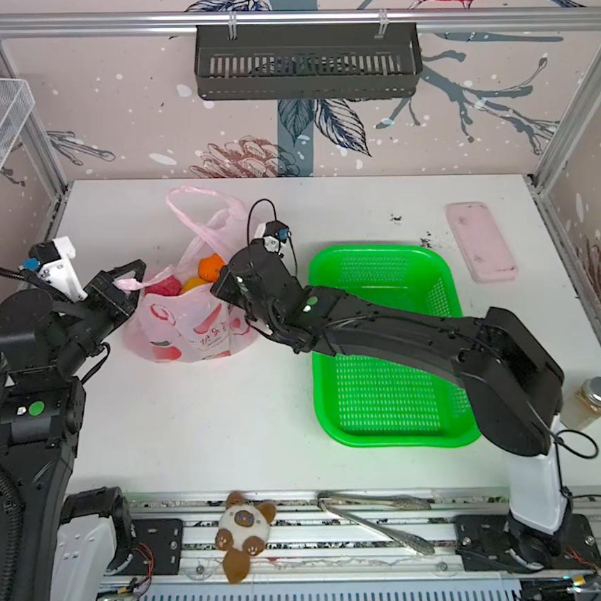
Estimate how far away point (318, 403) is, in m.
0.80
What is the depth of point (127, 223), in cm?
120.1
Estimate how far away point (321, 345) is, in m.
0.65
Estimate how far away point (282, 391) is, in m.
0.90
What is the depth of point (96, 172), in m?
1.27
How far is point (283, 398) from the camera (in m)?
0.90
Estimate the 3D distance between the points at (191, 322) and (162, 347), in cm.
8.6
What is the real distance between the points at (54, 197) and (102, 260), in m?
0.30
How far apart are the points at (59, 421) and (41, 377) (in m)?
0.06
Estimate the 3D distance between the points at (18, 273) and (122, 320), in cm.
13.9
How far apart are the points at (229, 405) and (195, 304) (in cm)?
20.6
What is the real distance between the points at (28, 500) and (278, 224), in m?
0.49
